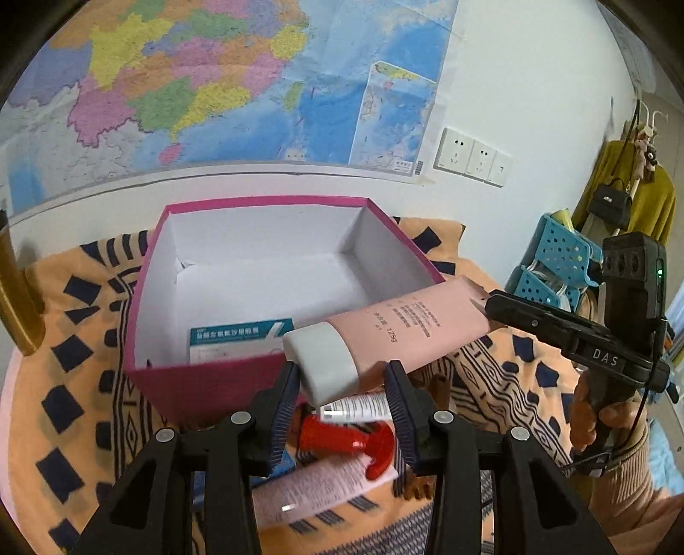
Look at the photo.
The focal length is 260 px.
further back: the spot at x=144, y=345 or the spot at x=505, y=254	The spot at x=505, y=254.
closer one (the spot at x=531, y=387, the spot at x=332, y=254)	The spot at x=531, y=387.
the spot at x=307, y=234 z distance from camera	0.384 m.
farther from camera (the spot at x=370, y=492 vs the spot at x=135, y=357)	The spot at x=370, y=492.
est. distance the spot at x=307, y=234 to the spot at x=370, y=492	0.342 m.
